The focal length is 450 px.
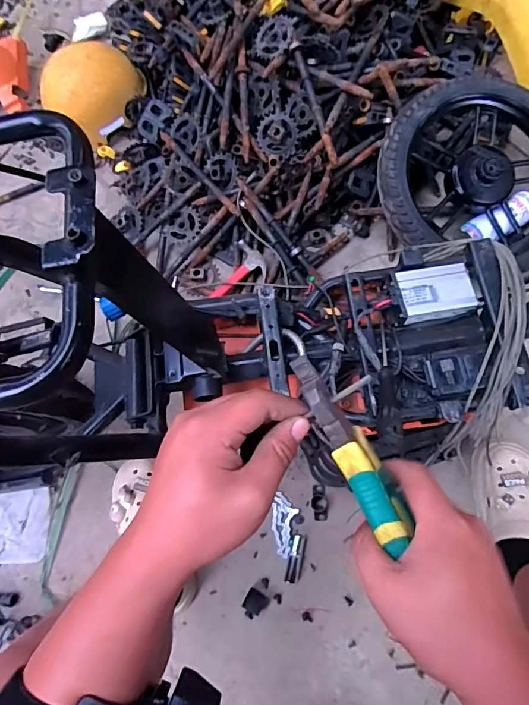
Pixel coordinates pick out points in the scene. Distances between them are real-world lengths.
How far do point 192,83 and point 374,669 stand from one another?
1.207 meters

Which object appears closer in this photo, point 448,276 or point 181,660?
point 448,276

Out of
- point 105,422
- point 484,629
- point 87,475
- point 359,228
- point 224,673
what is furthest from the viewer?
point 359,228

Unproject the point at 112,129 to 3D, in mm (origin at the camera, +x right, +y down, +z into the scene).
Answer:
(-372, -546, 1102)

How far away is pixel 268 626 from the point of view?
29.96 inches

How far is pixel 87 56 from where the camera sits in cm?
103.2

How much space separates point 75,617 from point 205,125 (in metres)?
0.992

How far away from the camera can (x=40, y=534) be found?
0.846m

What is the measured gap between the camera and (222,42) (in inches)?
37.93

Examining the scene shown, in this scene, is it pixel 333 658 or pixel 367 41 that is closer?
pixel 333 658

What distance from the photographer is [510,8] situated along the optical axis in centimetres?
92.0

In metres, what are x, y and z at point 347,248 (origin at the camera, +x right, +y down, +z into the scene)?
(0.180, -0.225, 0.974)

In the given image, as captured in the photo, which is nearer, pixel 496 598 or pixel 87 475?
pixel 496 598

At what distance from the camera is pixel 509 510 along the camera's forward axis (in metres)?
0.714

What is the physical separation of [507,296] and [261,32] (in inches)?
30.47

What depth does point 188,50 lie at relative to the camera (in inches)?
38.54

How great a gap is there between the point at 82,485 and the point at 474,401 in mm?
710

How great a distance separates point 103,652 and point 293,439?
159 mm

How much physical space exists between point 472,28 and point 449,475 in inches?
40.05

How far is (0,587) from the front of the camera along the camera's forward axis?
0.811 m

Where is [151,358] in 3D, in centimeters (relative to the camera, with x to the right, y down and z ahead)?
(-15.0, 0.7, 59.4)

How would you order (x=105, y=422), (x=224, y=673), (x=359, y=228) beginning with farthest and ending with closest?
(x=359, y=228), (x=224, y=673), (x=105, y=422)

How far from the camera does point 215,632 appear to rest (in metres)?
0.756
